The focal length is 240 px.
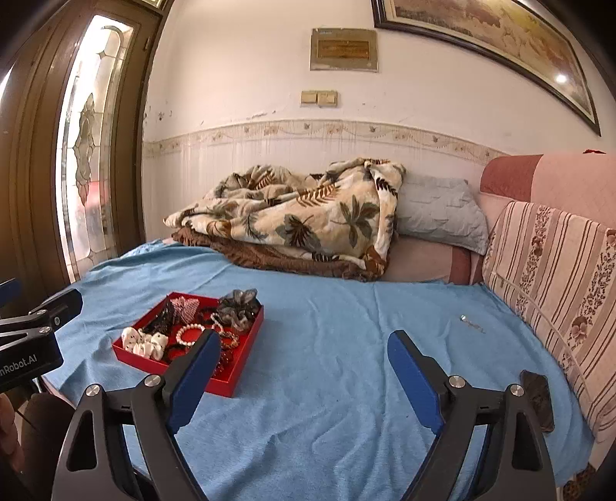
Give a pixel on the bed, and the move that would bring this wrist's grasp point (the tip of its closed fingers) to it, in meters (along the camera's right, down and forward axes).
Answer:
[327,347], offset (0.045, 0.119, 0.312)

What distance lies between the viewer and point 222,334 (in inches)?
17.06

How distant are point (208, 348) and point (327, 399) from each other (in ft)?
0.934

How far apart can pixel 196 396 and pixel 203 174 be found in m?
1.296

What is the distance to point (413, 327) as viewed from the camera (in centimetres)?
50.1

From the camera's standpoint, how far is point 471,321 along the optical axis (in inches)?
19.86

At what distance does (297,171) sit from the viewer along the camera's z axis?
3.408ft

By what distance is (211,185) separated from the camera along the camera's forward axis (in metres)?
1.146

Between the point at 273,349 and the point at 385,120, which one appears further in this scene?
the point at 385,120

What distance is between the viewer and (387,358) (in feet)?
1.326

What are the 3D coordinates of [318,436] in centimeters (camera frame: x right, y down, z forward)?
(1.9, 22.0, 24.9)

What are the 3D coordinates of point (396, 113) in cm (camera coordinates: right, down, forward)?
(42.3, -70.3, 86.0)

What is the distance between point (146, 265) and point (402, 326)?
0.849 meters

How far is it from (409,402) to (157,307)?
0.530 metres

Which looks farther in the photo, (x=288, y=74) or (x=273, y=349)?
(x=288, y=74)

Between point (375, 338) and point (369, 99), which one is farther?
point (369, 99)

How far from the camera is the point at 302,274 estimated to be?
2.562 ft

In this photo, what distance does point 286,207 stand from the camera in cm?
78.8
